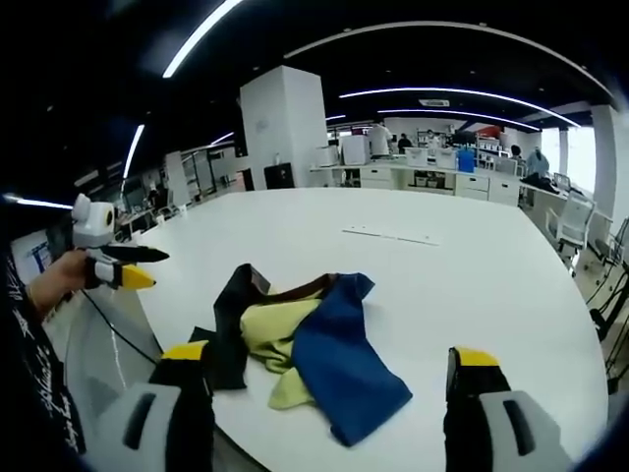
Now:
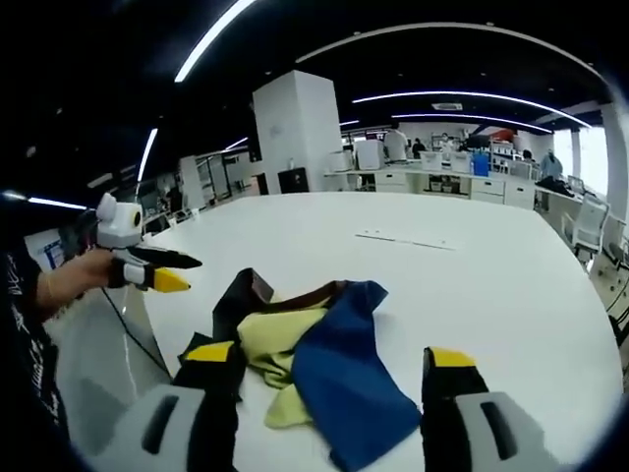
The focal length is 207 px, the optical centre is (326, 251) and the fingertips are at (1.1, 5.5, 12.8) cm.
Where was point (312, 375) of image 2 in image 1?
[310, 359]
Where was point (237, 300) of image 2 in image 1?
[237, 293]
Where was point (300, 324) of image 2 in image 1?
[296, 313]
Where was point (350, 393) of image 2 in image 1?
[345, 374]
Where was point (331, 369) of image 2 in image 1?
[327, 353]
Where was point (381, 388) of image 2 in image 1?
[373, 370]
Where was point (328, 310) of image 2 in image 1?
[322, 300]
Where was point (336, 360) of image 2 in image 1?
[331, 345]
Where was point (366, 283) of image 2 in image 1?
[355, 276]
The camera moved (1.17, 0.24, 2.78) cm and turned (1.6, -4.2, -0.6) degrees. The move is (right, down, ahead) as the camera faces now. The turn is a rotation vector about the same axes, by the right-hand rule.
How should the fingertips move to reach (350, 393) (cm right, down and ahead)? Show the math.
Same point in image 1: (345, 374)
Lens distortion: too large to triangulate
Estimated depth ~ 18.0 cm
Right of the camera ~ 2.6 cm
Down from the camera ~ 15.0 cm
From the fingertips = (right, down, depth) - fingertips = (2.6, 15.0, 18.0) - (1.1, 5.5, 12.8) = (1.5, 9.5, 5.2) cm
Between the fingers? no
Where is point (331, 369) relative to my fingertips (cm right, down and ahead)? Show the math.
Same point in image 1: (327, 353)
Lens distortion: noticeable, but triangulation still works here
With the camera's turn undone = (327, 353) rotated by (-1.6, 4.2, 0.6) degrees = (341, 361)
Shift in x = 341 - 331 = 10 px
Pixels from centre = 341 - 326 = 15 px
Depth = (focal length * move right - pixels from centre * move ahead) / shift = (207 * 1.17 - 15 * 2.78) / 10 = (242.19 - 41.7) / 10 = 200.49 / 10 = 20.0 cm
Right of the camera ~ 0.6 cm
Down from the camera ~ 12.8 cm
From the fingertips = (right, down, depth) - fingertips = (0.6, 12.8, 20.0) - (1.1, 5.5, 12.8) = (-0.5, 7.3, 7.2) cm
Between the fingers? no
